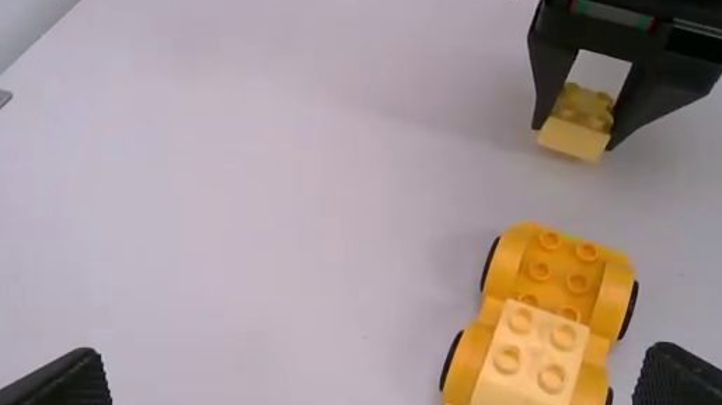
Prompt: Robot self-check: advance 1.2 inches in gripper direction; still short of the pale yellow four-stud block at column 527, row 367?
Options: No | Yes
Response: Yes

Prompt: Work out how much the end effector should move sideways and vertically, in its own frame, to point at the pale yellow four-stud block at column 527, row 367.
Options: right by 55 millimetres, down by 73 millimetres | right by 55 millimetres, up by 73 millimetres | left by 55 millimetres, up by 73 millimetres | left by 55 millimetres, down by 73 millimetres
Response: right by 55 millimetres, down by 73 millimetres

